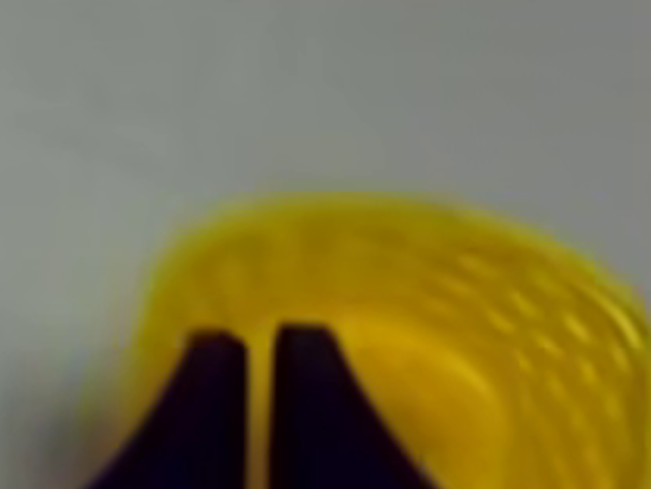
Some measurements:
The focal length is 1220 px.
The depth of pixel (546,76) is 56cm.
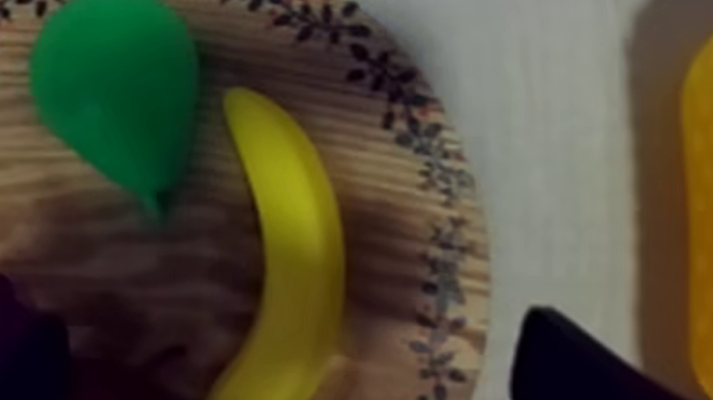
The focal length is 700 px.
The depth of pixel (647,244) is 30cm.
